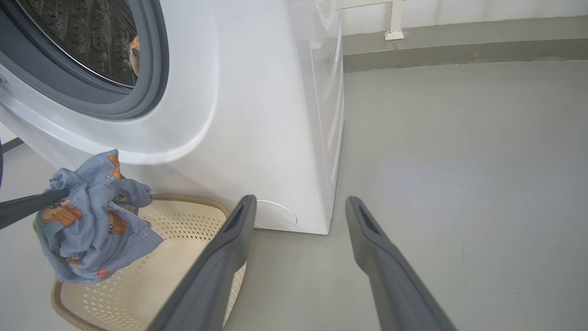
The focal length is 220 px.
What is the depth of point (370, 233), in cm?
7.7
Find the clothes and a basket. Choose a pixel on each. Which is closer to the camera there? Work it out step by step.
Clothes: at (91, 220), depth ≈ 25.9 cm
Basket: at (183, 239), depth ≈ 51.1 cm
Comparison: 25.9 < 51.1
Answer: clothes
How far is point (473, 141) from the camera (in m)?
0.53
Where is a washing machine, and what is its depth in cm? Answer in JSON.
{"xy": [257, 115], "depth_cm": 25.1}
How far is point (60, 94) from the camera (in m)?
0.33
